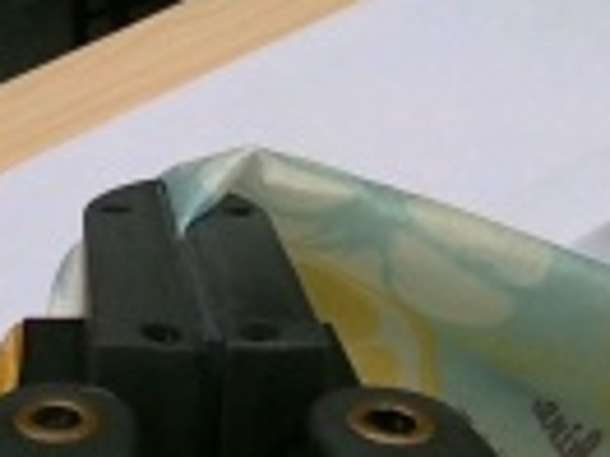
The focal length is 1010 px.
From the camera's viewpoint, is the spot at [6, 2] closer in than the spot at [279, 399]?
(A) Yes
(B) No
B
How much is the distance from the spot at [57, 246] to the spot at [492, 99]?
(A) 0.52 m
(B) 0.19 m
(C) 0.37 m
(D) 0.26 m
B
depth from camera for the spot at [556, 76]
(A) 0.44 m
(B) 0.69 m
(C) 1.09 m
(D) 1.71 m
A
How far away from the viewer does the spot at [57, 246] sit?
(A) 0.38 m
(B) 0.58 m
A
